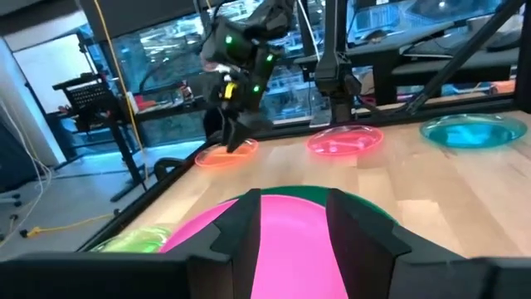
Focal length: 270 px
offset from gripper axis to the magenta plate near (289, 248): Right: 12 millimeters, down: 133 millimeters.
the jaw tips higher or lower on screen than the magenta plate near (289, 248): Higher.
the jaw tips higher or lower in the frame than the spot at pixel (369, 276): Higher.
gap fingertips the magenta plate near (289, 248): 187 millimeters.
